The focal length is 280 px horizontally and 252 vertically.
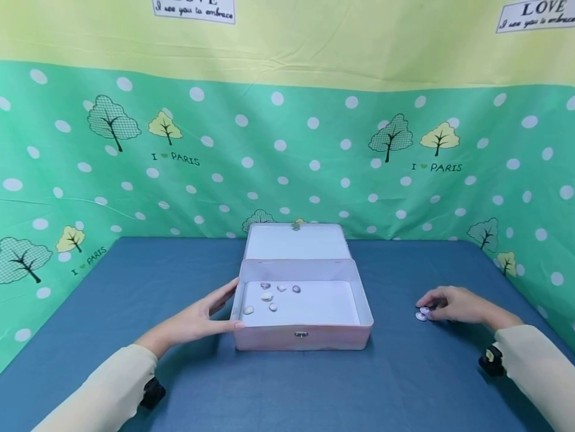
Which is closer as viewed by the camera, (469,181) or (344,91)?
(344,91)

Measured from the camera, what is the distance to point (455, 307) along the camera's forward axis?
497 millimetres

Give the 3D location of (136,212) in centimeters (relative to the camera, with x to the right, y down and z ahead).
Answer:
(-40.2, -1.1, 74.4)

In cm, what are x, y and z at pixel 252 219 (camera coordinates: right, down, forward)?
(-9.4, 1.1, 75.4)

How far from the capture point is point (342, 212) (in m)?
0.734

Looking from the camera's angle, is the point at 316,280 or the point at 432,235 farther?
the point at 432,235

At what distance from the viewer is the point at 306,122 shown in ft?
1.971

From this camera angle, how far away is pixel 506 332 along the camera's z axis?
413 mm

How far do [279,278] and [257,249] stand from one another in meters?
0.091

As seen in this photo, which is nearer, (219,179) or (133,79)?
(133,79)

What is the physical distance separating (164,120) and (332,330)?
1.854 feet

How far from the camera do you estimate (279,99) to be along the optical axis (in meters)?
0.563

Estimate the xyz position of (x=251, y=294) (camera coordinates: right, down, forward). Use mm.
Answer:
(-77, 189, 605)

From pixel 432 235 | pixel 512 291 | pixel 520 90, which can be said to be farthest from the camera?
pixel 432 235

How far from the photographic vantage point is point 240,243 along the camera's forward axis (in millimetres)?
790

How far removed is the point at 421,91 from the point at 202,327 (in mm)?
655

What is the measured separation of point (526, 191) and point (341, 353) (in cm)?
53.8

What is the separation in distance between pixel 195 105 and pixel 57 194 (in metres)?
0.394

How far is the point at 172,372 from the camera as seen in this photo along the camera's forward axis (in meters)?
0.472

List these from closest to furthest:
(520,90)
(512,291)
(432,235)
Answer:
(520,90)
(512,291)
(432,235)

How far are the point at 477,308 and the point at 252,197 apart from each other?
0.520 meters

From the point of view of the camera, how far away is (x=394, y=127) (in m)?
0.626

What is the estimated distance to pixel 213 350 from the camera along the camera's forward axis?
0.503 metres
